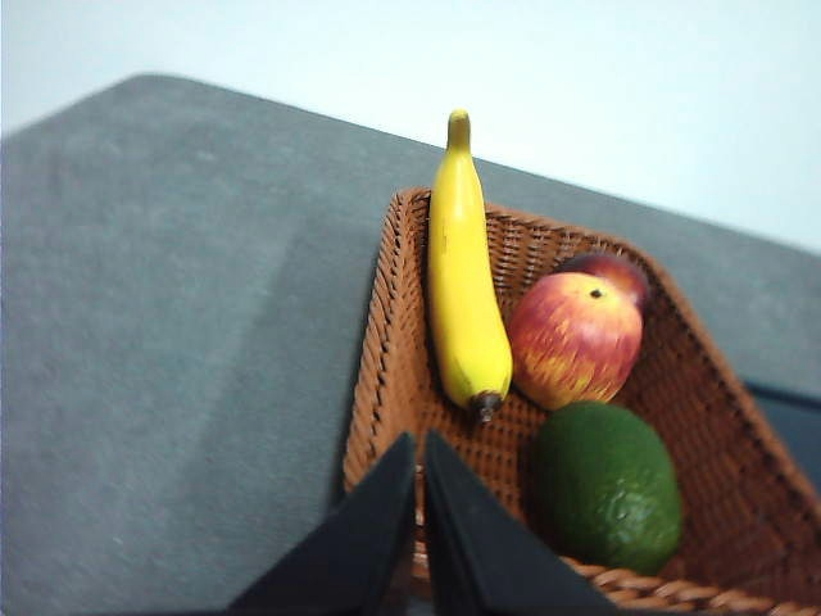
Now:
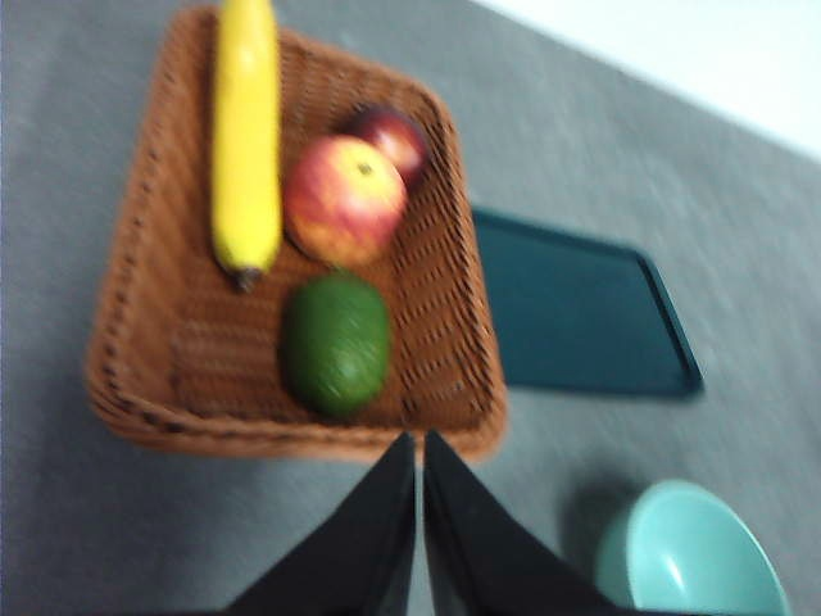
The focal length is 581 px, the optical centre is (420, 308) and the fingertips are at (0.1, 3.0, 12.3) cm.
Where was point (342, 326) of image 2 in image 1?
[616, 448]
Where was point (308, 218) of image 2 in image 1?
[540, 350]
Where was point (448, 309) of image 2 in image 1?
[726, 456]
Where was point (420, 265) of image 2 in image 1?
[666, 412]
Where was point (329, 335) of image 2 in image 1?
[601, 461]
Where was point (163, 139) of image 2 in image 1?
[396, 284]
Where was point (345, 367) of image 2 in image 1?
[632, 501]
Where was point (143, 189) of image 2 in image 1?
[385, 320]
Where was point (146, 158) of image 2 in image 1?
[386, 295]
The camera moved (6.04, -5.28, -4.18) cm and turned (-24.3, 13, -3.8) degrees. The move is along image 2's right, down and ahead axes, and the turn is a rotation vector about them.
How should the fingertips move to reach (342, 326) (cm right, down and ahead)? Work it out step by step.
Same point in image 1: (616, 448)
Lens distortion: small
With the camera's turn undone = (616, 448) rotated by (24.3, -13, 3.8) degrees = (473, 204)
Disparity in x = 473 − 342 = 131 px
Pixels from centre = 473 − 420 = 53 px
Depth = (focal length × move right − pixels from centre × move ahead) ÷ disparity = (581 × 6.04 − 53 × (-4.18)) ÷ 131 = (3509.24 − (-221.54)) ÷ 131 = 3730.78 ÷ 131 = 28.5 cm
Right of the camera = (x − centre x) × depth ÷ focal length = (342 − 420) × 28.5 ÷ 581 = -3.8 cm
Down from the camera = (y − centre y) × depth ÷ focal length = (326 − 308) × 28.5 ÷ 581 = 0.9 cm
From the fingertips = (right, down, depth) − fingertips = (-3.8, 0.9, 28.5) − (0.1, 3.0, 12.3) = (-3.9, -2.1, 16.2) cm
Between the fingers? no
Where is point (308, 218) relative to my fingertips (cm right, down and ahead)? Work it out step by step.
Same point in image 1: (540, 350)
Lens distortion: small
With the camera's turn undone = (540, 350) rotated by (24.3, -13, 3.8) degrees = (413, 99)
Disparity in y = 99 − 218 = -119 px
Pixels from centre = 99 − 308 = -209 px
Depth = (focal length × move down − pixels from centre × move ahead) ÷ disparity = (581 × (-5.28) − (-209) × (-4.18)) ÷ (-119) = (-3067.68 − 873.62) ÷ (-119) = -3941.3 ÷ (-119) = 33.1 cm
Right of the camera = (x − centre x) × depth ÷ focal length = (308 − 420) × 33.1 ÷ 581 = -6.4 cm
Down from the camera = (y − centre y) × depth ÷ focal length = (218 − 308) × 33.1 ÷ 581 = -5.1 cm
From the fingertips = (right, down, depth) − fingertips = (-6.4, -5.1, 33.1) − (0.1, 3.0, 12.3) = (-6.5, -8.1, 20.8) cm
Between the fingers? no
